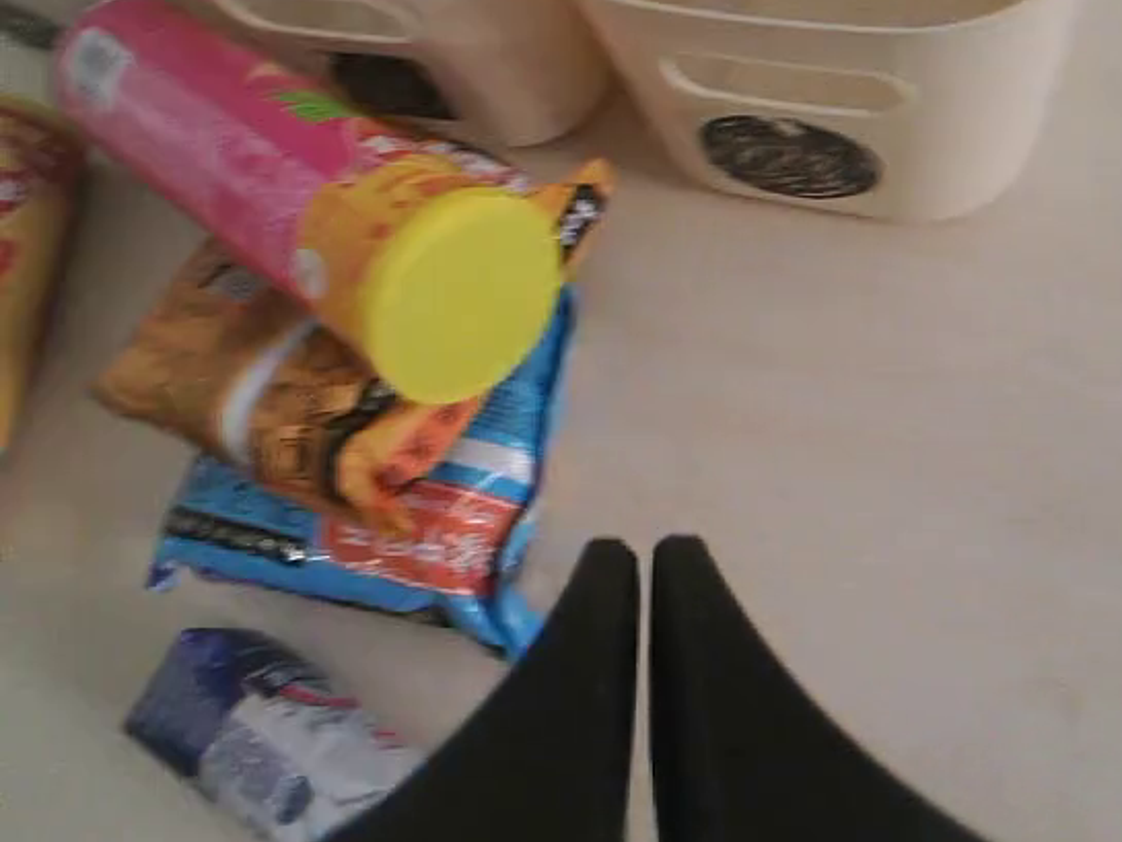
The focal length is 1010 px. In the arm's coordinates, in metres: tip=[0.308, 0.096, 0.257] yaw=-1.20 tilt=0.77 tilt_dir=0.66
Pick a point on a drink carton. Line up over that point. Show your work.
Drink carton: at (268, 742)
Going straight down, the gripper lands at: (837, 694)
Gap right in the picture ≈ -0.189 m
Gap up in the picture ≈ -0.017 m
Picture right, in the arm's axes = (cos(yaw), sin(yaw)) = (cos(-1.20), sin(-1.20)) = (0.362, -0.932)
Picture up, in the arm's axes = (-sin(yaw), cos(yaw)) = (0.932, 0.362)
Move = gap right · picture right + gap up · picture up = -0.189 · (0.362, -0.932) + (-0.017) · (0.932, 0.362) = (-0.084, 0.170) m
Target = tip + move = (0.308, 0.096) + (-0.084, 0.170) = (0.224, 0.266) m
Distance to move = √((-0.084)² + 0.170²) = 0.190 m
Lined up before the move (within 0.02 m)? 0.190 ≥ 0.02, so no
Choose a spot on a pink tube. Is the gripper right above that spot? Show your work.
Pink tube: at (291, 194)
Going straight down, the gripper lands at: (837, 694)
Gap right in the picture ≈ -0.143 m
Gap up in the picture ≈ 0.137 m
Picture right, in the arm's axes = (cos(yaw), sin(yaw)) = (cos(-1.20), sin(-1.20)) = (0.362, -0.932)
Picture up, in the arm's axes = (-sin(yaw), cos(yaw)) = (0.932, 0.362)
Move = gap right · picture right + gap up · picture up = -0.143 · (0.362, -0.932) + 0.137 · (0.932, 0.362) = (0.076, 0.183) m
Target = tip + move = (0.308, 0.096) + (0.076, 0.183) = (0.384, 0.279) m
Distance to move = √(0.076² + 0.183²) = 0.198 m
Lined up (within 0.02 m)? 0.198 ≥ 0.02, so no
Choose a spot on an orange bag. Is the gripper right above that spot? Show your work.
Orange bag: at (227, 369)
Going straight down, the gripper lands at: (837, 694)
Gap right in the picture ≈ -0.195 m
Gap up in the picture ≈ 0.103 m
Picture right, in the arm's axes = (cos(yaw), sin(yaw)) = (cos(-1.20), sin(-1.20)) = (0.362, -0.932)
Picture up, in the arm's axes = (-sin(yaw), cos(yaw)) = (0.932, 0.362)
Move = gap right · picture right + gap up · picture up = -0.195 · (0.362, -0.932) + 0.103 · (0.932, 0.362) = (0.025, 0.219) m
Target = tip + move = (0.308, 0.096) + (0.025, 0.219) = (0.333, 0.315) m
Distance to move = √(0.025² + 0.219²) = 0.220 m
Lined up (within 0.02 m)? 0.220 ≥ 0.02, so no
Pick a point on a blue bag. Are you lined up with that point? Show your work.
Blue bag: at (445, 525)
Going straight down, the gripper lands at: (837, 694)
Gap right in the picture ≈ -0.128 m
Gap up in the picture ≈ 0.053 m
Picture right, in the arm's axes = (cos(yaw), sin(yaw)) = (cos(-1.20), sin(-1.20)) = (0.362, -0.932)
Picture up, in the arm's axes = (-sin(yaw), cos(yaw)) = (0.932, 0.362)
Move = gap right · picture right + gap up · picture up = -0.128 · (0.362, -0.932) + 0.053 · (0.932, 0.362) = (0.003, 0.138) m
Target = tip + move = (0.308, 0.096) + (0.003, 0.138) = (0.311, 0.234) m
Distance to move = √(0.003² + 0.138²) = 0.138 m
Lined up (within 0.02 m)? 0.138 ≥ 0.02, so no
